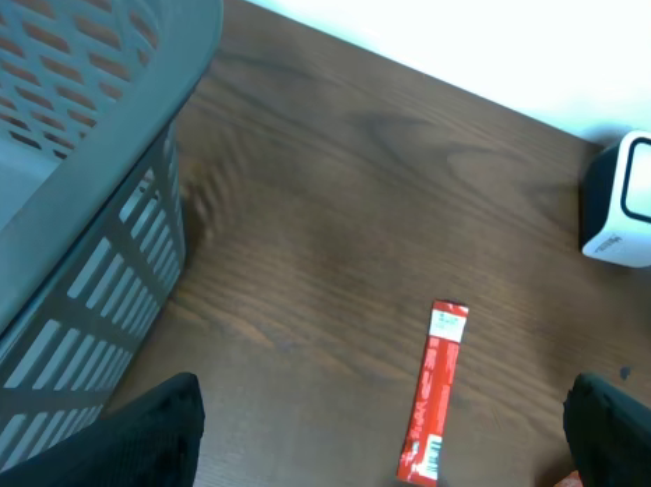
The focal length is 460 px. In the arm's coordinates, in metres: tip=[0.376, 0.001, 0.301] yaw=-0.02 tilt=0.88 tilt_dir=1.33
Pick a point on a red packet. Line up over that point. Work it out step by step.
Red packet: pixel (418, 461)
Spot straight below the gripper: (285, 418)
Offset right in the picture ≈ 0.113 m
Offset up in the picture ≈ -0.032 m
Picture right, in the arm's axes = (cos(yaw), sin(yaw)) = (cos(-0.02), sin(-0.02)) = (1.000, -0.020)
Picture up, in the arm's axes = (-sin(yaw), cos(yaw)) = (0.020, 1.000)
Move = offset right * picture right + offset up * picture up = 0.113 * (1.000, -0.020) + (-0.032) * (0.020, 1.000) = (0.112, -0.034) m
Goal = tip + move = (0.376, 0.001) + (0.112, -0.034) = (0.488, -0.033) m
Length of the move = sqrt(0.112^2 + (-0.034)^2) = 0.117 m
Lined up to begin with (within 0.02 m)? 0.117 >= 0.02, so no
